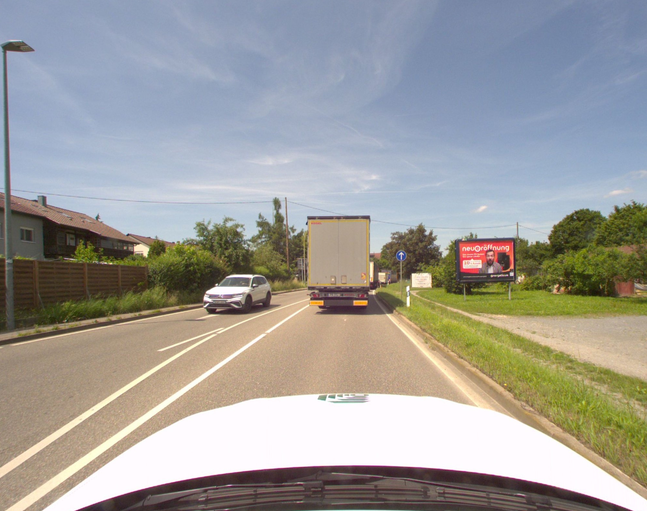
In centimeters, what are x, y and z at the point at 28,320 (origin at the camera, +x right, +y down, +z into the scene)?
(-891, 197, 991)

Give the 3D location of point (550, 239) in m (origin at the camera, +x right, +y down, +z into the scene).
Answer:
(42.98, -3.04, 57.45)

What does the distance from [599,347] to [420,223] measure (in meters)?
39.0

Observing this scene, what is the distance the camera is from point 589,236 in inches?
2034

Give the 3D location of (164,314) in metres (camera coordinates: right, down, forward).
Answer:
(-6.59, 2.45, 13.28)

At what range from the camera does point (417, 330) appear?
26.3 ft

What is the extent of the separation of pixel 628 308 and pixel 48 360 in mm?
22332

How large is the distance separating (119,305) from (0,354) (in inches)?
256

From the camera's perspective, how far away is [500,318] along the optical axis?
43.4ft

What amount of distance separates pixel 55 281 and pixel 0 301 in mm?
1828

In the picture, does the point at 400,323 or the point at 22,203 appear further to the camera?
the point at 22,203

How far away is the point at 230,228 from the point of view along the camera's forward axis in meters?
25.8

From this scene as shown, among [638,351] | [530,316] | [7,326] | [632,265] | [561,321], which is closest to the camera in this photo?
[638,351]

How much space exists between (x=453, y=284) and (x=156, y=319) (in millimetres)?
21803

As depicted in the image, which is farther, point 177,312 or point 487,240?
point 487,240

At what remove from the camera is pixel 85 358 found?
6.22 m

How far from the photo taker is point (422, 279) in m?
38.5

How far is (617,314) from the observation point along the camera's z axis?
13656mm

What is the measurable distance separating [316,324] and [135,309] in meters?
8.31

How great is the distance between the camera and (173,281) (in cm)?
1706

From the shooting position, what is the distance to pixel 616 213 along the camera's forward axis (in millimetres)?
45720

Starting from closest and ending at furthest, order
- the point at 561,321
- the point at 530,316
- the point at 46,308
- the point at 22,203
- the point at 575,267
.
the point at 46,308 < the point at 561,321 < the point at 530,316 < the point at 575,267 < the point at 22,203

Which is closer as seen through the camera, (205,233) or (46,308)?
(46,308)
